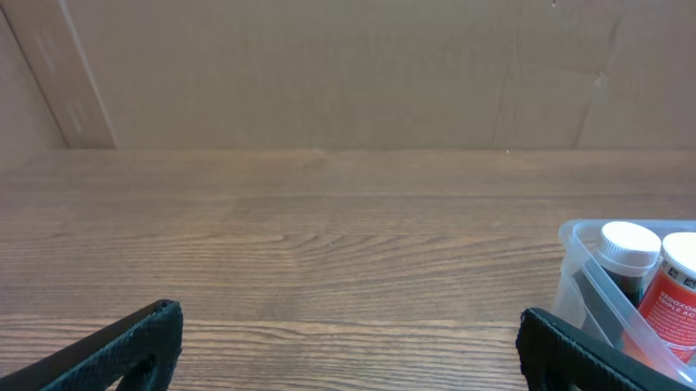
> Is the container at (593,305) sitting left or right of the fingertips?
Right.
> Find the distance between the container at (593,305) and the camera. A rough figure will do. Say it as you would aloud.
Twenty-one centimetres.
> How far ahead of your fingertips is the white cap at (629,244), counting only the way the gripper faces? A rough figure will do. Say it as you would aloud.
Ten centimetres.
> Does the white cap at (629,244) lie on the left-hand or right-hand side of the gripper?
Right.
